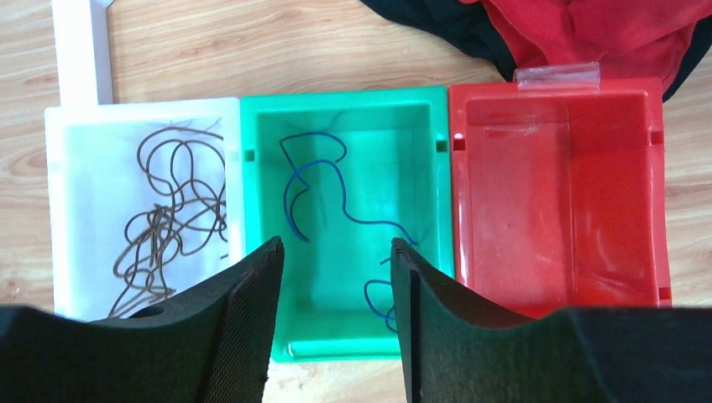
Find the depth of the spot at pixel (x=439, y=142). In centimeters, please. ~20.7 cm.
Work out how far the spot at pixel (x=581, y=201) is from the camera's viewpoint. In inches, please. ~10.5 in.
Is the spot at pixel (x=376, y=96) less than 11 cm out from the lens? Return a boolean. False
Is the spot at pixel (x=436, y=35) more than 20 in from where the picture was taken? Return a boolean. False
